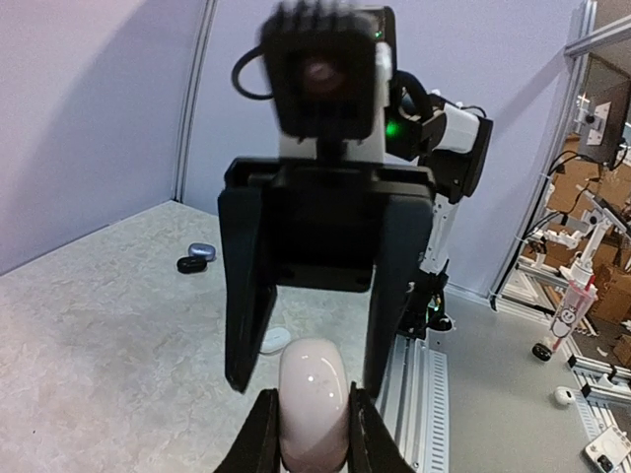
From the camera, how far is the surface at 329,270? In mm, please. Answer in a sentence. The surface at 329,270 sits 171 mm from the camera.
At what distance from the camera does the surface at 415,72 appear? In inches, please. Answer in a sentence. From the lens, the surface at 415,72 is about 29.5 in away.
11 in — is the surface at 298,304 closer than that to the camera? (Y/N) N
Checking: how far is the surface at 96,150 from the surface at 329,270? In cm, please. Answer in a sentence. The actual distance between the surface at 96,150 and the surface at 329,270 is close to 74.4 cm.
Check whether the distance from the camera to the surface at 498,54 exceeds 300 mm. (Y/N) Y
